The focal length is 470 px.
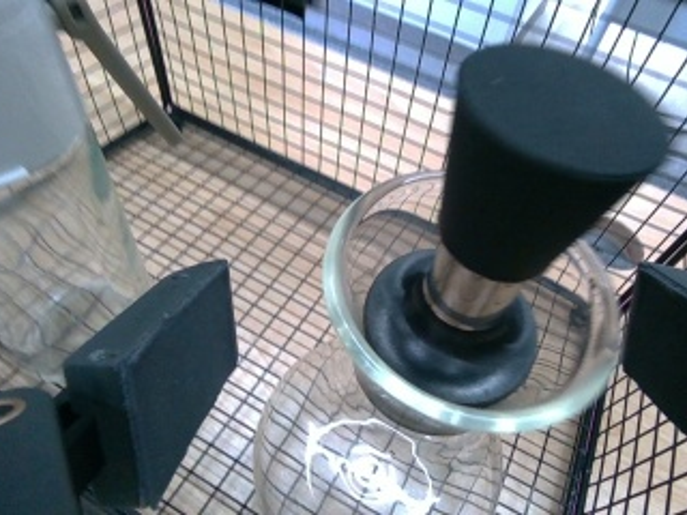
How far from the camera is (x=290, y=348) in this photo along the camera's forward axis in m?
0.235

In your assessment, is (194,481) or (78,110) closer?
(78,110)

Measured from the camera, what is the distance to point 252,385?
223 mm

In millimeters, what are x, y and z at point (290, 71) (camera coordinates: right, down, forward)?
(-41, -150, 381)

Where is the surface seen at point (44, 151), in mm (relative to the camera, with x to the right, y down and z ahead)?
(-79, -28, 131)

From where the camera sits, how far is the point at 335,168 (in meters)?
0.317

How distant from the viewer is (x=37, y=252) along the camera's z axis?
150 mm

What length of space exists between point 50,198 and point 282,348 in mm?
125

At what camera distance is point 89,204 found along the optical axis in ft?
0.515

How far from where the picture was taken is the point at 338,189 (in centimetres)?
30.0

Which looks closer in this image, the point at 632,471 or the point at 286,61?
the point at 632,471

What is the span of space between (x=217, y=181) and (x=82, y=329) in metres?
0.139

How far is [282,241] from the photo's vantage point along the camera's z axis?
0.277 m

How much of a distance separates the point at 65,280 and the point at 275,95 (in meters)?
0.246

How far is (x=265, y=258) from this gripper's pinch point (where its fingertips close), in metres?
0.169

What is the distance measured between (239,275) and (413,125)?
0.608ft

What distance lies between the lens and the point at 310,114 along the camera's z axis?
353mm

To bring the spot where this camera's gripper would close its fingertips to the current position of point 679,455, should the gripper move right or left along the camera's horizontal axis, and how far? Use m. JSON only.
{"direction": "right", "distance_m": 0.147}

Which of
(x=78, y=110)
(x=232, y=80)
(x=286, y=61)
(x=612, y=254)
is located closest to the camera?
(x=78, y=110)

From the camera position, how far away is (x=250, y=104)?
0.354 metres

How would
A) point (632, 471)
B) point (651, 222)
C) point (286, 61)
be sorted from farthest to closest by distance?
point (286, 61)
point (651, 222)
point (632, 471)

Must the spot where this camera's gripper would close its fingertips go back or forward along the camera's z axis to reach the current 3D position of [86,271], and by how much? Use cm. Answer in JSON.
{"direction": "forward", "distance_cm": 5.9}

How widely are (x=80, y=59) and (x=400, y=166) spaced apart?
24.6 cm

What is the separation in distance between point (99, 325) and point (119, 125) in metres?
0.188

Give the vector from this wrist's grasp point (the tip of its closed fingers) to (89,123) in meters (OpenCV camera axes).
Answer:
(-0.098, -0.048, 0.040)

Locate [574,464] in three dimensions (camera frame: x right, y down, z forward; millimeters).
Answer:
(106, 96, 205)

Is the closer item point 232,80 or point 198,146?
point 198,146
